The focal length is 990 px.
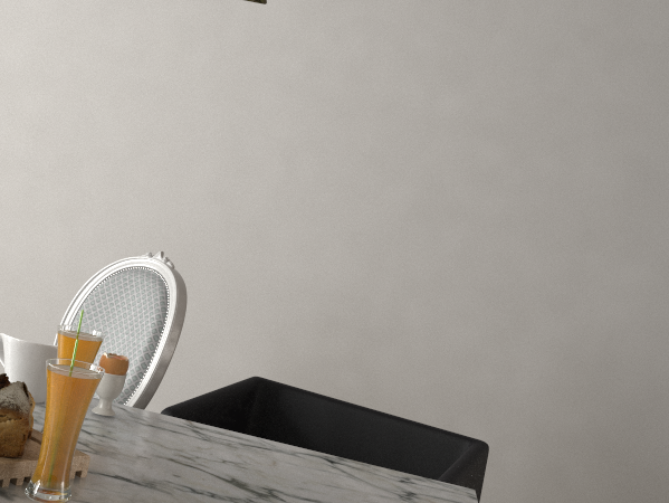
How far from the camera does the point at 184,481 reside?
1.39m

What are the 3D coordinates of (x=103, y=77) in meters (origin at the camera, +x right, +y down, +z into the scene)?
(-0.95, -0.71, 4.03)

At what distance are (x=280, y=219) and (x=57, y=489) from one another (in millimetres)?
2830

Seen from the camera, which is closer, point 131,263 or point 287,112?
point 131,263

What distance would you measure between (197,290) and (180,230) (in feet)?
0.82

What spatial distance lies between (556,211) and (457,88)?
620mm

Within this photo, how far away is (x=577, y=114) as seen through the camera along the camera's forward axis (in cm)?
388

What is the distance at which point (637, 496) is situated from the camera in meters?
3.88

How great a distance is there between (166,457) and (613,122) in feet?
9.33

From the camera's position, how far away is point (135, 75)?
13.2ft

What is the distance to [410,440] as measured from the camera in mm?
2147

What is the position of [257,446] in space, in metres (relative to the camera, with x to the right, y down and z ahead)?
(-0.13, 0.33, 1.68)

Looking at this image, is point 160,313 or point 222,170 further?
point 222,170

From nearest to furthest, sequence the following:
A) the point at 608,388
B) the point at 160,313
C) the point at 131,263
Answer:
the point at 160,313
the point at 131,263
the point at 608,388

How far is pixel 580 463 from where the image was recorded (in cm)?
390

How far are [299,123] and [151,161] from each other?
0.63 meters

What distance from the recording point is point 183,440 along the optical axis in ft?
5.28

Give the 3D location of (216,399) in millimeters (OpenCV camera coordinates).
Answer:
(-247, 308, 2072)

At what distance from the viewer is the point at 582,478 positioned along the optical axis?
12.8 ft

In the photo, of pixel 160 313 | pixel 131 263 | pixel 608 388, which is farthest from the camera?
pixel 608 388

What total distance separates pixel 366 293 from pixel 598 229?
934 millimetres

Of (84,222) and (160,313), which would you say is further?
(84,222)

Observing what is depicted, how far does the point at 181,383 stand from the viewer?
4019 millimetres
